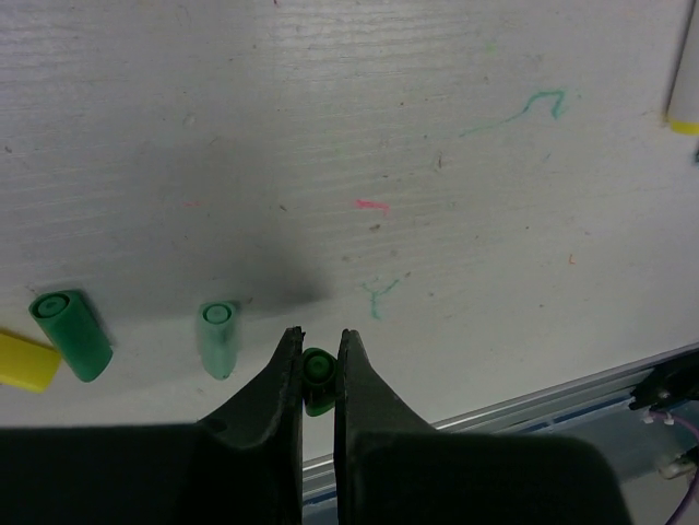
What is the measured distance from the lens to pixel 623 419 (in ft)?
1.412

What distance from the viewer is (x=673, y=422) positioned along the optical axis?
500mm

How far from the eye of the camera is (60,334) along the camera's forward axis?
4.70 inches

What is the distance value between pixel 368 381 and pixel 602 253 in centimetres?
15.8

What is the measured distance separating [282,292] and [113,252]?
0.180 ft

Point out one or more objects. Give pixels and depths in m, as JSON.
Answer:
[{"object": "small dark green pen cap", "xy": [318, 376], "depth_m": 0.125}]

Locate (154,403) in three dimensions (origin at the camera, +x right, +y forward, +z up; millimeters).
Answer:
(-83, 174, -56)

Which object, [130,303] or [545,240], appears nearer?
[130,303]

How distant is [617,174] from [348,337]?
122mm

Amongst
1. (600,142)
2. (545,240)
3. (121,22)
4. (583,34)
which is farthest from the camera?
(545,240)

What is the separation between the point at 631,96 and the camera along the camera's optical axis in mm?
137

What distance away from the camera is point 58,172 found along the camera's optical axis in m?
0.098

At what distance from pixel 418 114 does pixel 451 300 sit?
0.095 meters

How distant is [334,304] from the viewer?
0.165 m

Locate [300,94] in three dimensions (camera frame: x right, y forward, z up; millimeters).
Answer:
(-14, 103, 42)

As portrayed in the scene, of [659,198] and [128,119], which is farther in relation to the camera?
[659,198]

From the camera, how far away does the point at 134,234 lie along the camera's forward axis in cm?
11.6

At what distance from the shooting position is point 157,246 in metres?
0.121
